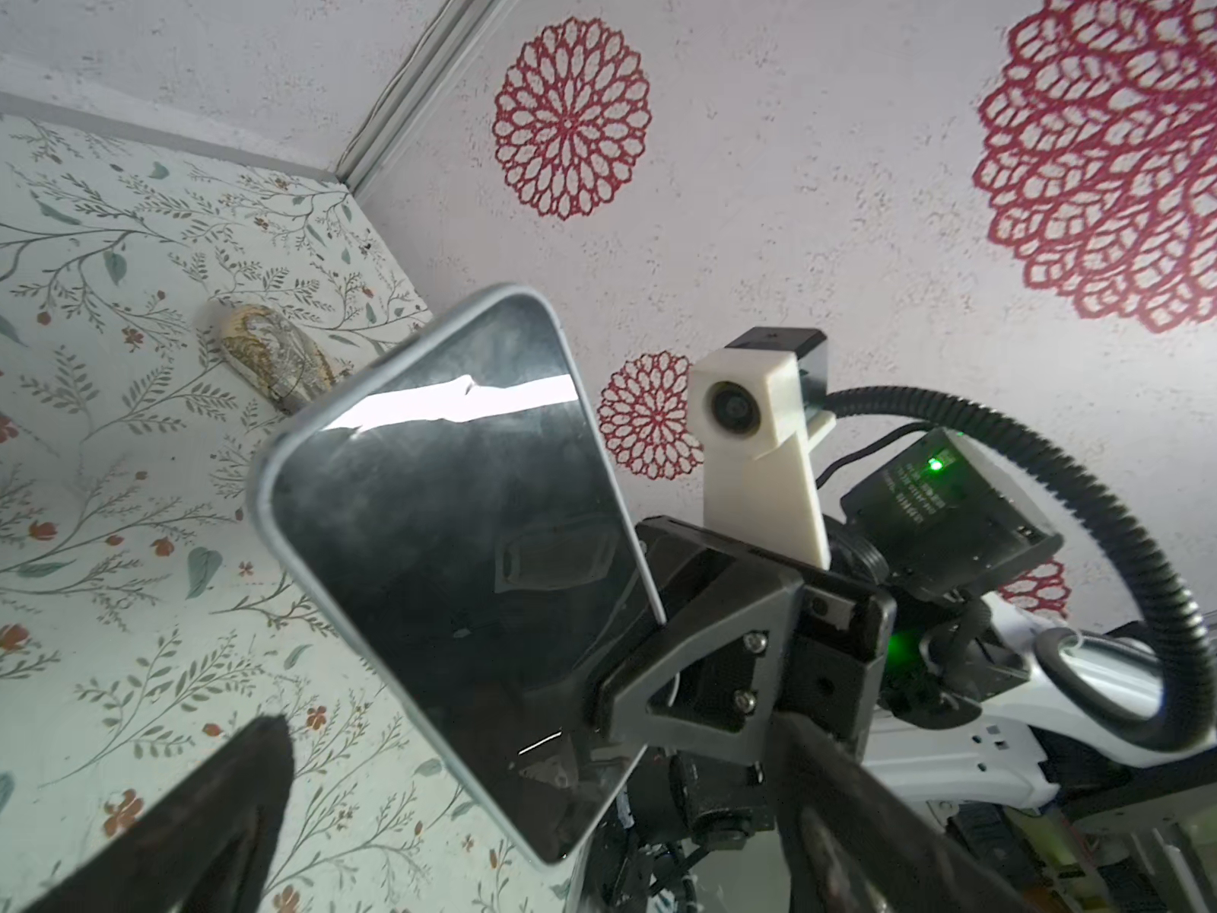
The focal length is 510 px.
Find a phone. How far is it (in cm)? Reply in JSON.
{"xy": [443, 515], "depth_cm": 10.1}
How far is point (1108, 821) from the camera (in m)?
0.34
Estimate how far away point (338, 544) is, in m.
0.09
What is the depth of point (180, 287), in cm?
40.6
